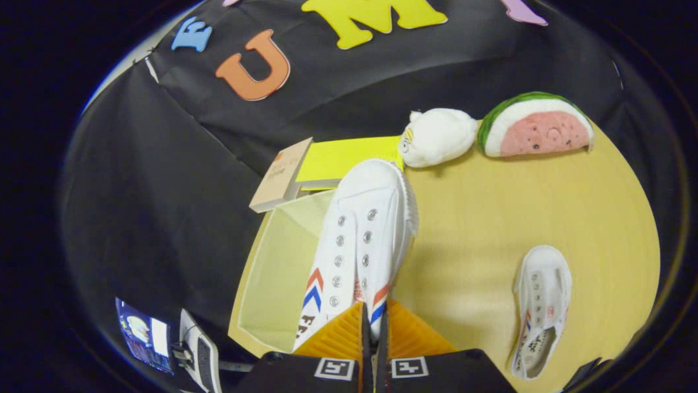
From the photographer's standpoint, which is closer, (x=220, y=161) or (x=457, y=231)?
(x=457, y=231)

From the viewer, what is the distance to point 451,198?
1.290ft

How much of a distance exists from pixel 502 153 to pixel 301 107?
0.67m

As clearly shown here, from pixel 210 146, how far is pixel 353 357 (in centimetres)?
109.0

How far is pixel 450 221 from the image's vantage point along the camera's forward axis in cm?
36.0

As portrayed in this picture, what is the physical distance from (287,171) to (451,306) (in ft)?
1.77

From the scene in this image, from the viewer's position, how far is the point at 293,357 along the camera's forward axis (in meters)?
0.06

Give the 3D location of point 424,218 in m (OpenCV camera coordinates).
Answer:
(0.148, 0.049, 0.395)

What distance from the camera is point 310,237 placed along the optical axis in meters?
0.46

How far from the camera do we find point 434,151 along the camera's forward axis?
1.362 ft

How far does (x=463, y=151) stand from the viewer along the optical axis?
409 mm

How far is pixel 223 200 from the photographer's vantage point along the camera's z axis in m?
0.88

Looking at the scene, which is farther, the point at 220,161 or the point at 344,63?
the point at 220,161

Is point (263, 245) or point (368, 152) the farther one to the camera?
point (368, 152)

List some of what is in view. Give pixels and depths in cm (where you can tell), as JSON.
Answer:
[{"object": "wooden table", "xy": [474, 235], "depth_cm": 31.5}, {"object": "open pale storage box", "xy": [277, 268], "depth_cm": 36.2}, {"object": "tan card", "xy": [282, 174], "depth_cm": 57.9}, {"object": "watermelon-slice plush", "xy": [535, 125], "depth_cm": 27.7}, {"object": "white plush toy", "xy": [438, 137], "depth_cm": 40.4}, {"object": "white canvas shoe", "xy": [359, 242]}]

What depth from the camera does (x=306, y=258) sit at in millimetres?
433

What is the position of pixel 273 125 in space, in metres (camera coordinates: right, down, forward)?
(-0.313, -0.334, 0.782)

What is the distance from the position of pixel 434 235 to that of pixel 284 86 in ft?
2.40
